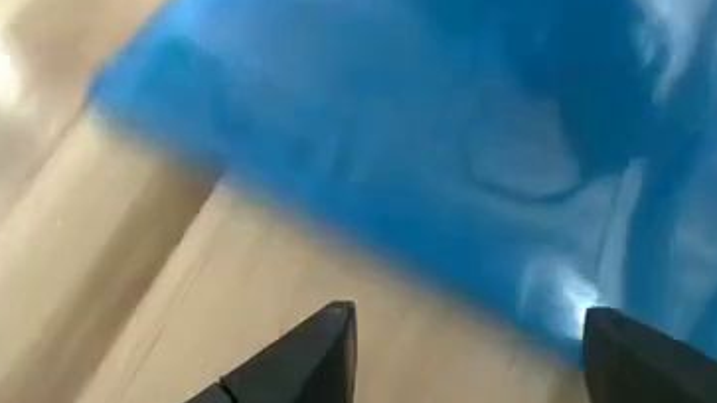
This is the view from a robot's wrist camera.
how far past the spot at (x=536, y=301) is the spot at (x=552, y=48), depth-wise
Subtracting the depth of the spot at (x=536, y=301) from that of the spot at (x=552, y=48) gives 0.03 meters.
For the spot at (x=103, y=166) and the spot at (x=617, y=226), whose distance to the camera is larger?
Comparing how far the spot at (x=103, y=166) and the spot at (x=617, y=226) are from the camera, the farther is the spot at (x=103, y=166).
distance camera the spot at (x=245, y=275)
The spot at (x=245, y=275) is at a depth of 0.14 meters.
